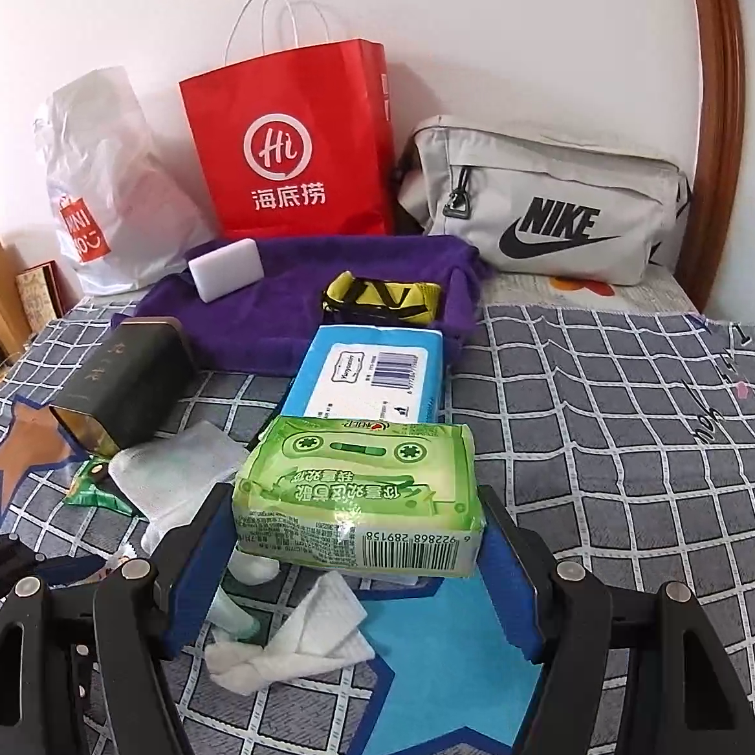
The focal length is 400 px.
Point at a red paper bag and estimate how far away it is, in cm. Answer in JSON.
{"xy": [293, 129], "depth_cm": 37.7}
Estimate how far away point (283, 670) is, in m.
0.157
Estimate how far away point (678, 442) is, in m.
0.228
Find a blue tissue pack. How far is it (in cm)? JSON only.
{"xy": [358, 371], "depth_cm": 24.5}
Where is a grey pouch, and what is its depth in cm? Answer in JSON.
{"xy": [541, 202], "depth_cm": 36.2}
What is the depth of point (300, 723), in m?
0.148
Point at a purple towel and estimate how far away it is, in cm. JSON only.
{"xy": [264, 325], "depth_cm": 39.0}
